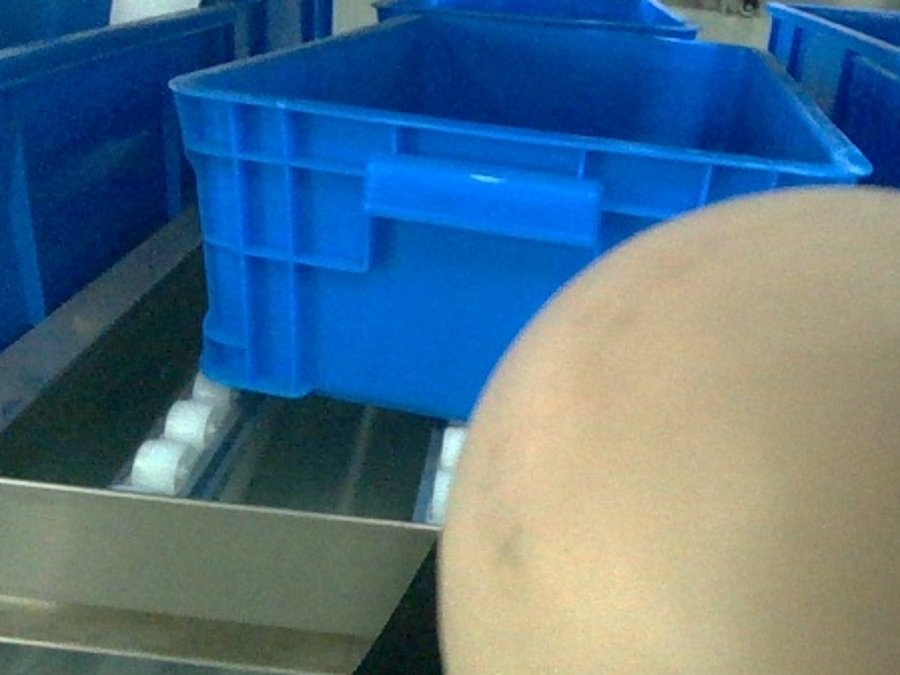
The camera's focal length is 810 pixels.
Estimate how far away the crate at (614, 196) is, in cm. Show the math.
Physical size ~ 31.4 cm
Edges: (206, 241), (865, 170)
Size in the image = sqrt((865 - 206)**2 + (241 - 170)**2) = 663 px
Distance from the camera = focal length * physical size / size in the image = 810 * 31.4 / 663 = 38.4 cm
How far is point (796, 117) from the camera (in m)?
0.47
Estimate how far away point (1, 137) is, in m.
0.42
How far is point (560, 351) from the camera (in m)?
0.09
